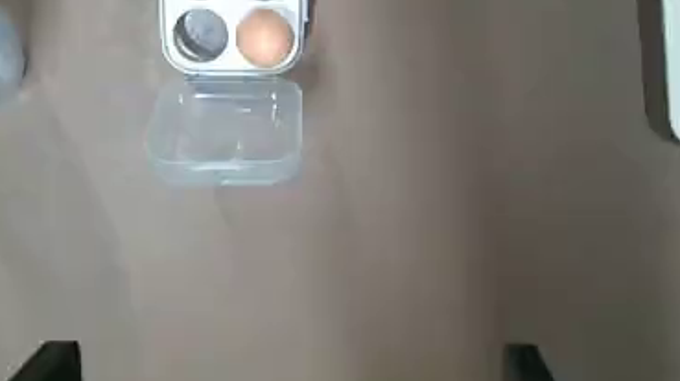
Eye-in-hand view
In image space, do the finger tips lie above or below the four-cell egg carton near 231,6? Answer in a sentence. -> In the shot, the finger tips are below the four-cell egg carton near 231,6.
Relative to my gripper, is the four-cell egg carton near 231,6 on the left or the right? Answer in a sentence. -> With the gripper as reference, the four-cell egg carton near 231,6 sits to the left.
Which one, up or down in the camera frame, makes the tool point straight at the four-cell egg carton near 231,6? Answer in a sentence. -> To point straight at the four-cell egg carton near 231,6, the robot's hand shifts in its camera picture up.
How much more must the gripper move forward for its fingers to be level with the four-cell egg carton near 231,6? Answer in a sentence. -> Depth-wise, along the approach, the four-cell egg carton near 231,6 lies in front of the fingers by 38 centimeters.
